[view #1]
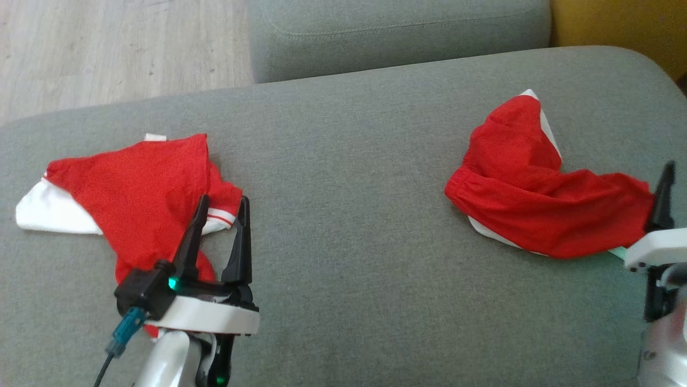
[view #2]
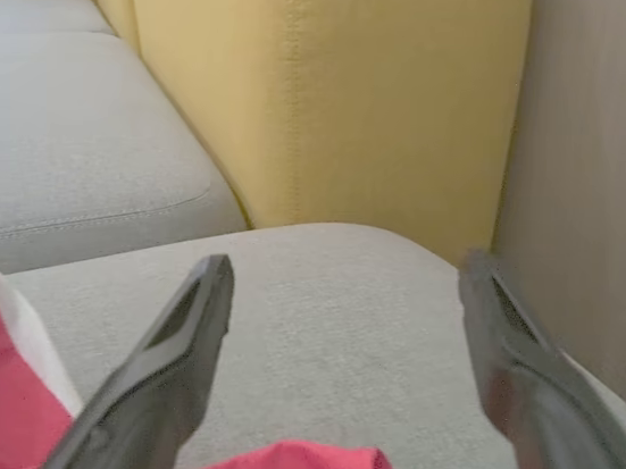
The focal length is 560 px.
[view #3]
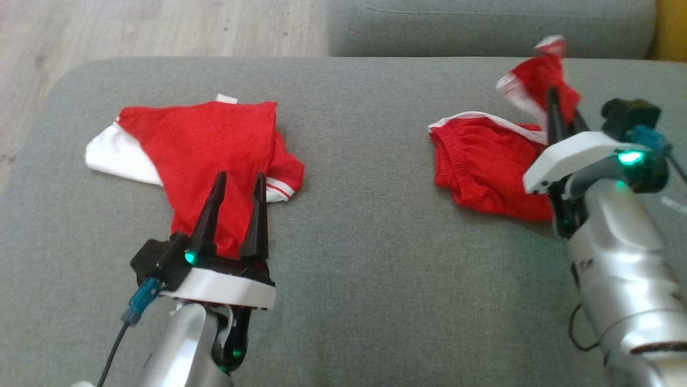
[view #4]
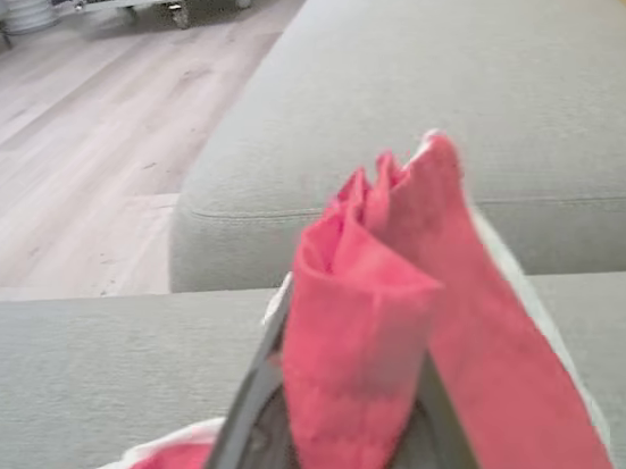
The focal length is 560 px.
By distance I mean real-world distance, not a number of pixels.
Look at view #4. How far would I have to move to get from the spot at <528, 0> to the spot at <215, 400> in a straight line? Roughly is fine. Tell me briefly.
About 0.78 meters apart.

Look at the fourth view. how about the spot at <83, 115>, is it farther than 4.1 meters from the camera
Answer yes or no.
no

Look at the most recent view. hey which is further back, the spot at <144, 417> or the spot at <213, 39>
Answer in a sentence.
The spot at <213, 39> is farther.

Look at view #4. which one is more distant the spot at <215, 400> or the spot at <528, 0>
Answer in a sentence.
The spot at <528, 0> is the farther one.

